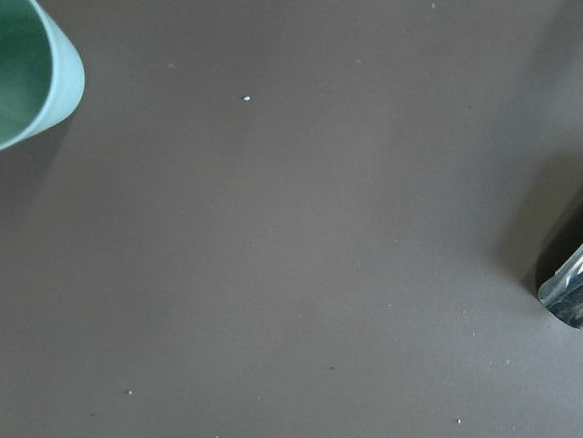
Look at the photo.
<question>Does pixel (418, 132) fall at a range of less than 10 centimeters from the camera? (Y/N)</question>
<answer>N</answer>
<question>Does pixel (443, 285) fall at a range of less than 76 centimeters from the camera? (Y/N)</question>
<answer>Y</answer>
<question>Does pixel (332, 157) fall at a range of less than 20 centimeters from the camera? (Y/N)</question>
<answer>N</answer>
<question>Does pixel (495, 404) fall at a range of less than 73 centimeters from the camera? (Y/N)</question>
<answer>Y</answer>
